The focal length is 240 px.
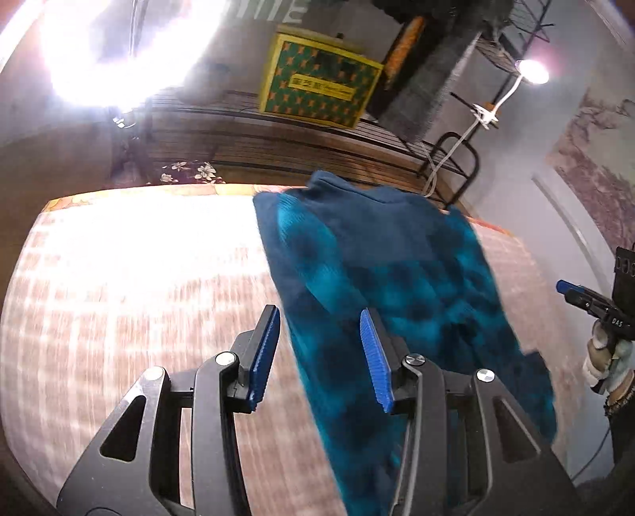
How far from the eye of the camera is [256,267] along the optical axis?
0.22m

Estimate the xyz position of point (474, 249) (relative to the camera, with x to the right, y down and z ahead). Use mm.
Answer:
(251, -5, 338)

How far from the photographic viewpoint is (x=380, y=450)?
143 millimetres

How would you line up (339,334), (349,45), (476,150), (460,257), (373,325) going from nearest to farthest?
(373,325) < (339,334) < (460,257) < (349,45) < (476,150)

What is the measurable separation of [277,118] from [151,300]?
687mm

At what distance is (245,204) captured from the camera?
0.27m

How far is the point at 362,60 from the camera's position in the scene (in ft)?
1.85

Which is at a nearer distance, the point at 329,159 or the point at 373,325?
the point at 373,325

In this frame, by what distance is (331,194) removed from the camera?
30.5 centimetres

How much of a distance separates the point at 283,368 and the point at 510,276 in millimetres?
504

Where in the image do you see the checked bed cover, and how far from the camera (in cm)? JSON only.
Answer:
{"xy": [139, 298], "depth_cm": 16.4}

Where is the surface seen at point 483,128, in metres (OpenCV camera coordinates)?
(1.083, -0.816, 1.190)

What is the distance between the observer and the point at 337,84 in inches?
24.30

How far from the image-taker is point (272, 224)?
0.25 meters

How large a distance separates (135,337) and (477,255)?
44.6 centimetres

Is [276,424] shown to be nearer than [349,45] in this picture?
Yes

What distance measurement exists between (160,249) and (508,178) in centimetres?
158.7

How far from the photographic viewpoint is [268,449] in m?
0.13
